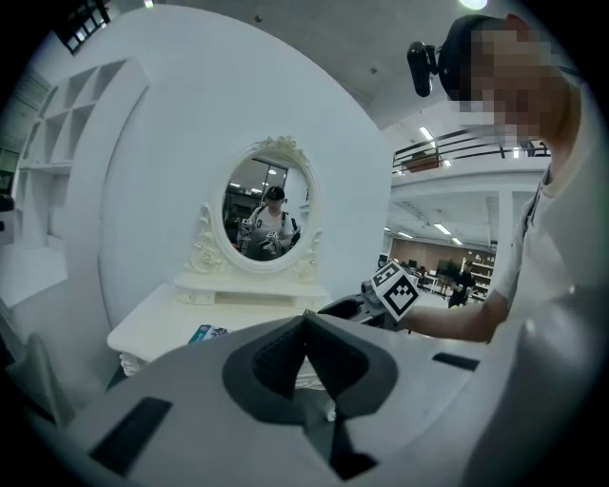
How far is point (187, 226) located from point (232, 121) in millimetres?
573

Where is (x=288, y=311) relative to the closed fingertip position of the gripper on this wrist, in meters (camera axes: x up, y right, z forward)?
(-0.274, -0.075, 0.544)

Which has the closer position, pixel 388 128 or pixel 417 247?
pixel 388 128

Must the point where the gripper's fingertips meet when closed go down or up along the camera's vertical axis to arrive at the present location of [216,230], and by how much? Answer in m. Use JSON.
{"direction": "up", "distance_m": 0.112}

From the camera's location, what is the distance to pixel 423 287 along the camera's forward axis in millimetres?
4545

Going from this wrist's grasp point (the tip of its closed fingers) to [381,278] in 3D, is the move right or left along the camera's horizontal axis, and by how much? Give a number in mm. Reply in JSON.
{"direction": "right", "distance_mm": 141}

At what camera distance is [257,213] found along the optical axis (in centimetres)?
69.1

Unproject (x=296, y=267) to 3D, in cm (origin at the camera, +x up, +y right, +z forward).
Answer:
(-13.3, -3.5, 78.1)

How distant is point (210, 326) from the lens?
40.4 centimetres

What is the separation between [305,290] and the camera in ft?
2.40

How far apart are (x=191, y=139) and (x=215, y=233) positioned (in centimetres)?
49.6

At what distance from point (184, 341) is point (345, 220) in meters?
0.95

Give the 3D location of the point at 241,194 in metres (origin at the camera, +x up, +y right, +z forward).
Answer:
(0.238, -0.297, 0.646)

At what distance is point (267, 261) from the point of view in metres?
0.73

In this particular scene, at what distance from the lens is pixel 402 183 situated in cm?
265.9

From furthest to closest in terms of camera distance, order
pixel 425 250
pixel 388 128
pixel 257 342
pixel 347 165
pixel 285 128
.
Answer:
pixel 425 250 > pixel 388 128 > pixel 347 165 > pixel 285 128 > pixel 257 342

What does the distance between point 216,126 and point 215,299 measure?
0.84 metres

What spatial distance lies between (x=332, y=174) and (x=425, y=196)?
2782 mm

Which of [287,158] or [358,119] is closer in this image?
[287,158]

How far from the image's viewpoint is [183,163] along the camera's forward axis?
1.681ft

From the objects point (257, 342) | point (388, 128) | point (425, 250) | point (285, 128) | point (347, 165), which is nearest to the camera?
point (257, 342)

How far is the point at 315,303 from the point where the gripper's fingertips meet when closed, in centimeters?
65.9

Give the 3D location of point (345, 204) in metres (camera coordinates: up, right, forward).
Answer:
(0.248, 0.269, 0.861)

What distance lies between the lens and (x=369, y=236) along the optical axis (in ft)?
3.25

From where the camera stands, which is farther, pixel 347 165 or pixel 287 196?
pixel 347 165

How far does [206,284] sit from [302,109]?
1051 millimetres

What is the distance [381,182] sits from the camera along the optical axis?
987mm
